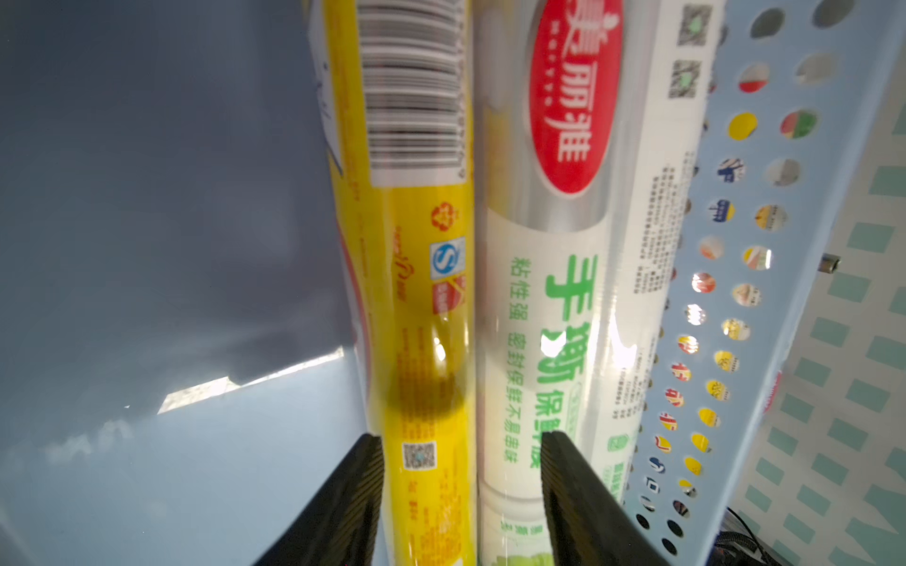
How much lateral travel brings the tool tip in line with the yellow plastic wrap roll at (388, 48)? Reply in plain English.
14 mm to the left, approximately.

In this picture, how far from the camera is the yellow plastic wrap roll at (388, 48)? Reply in plain English.
Close to 64 mm.

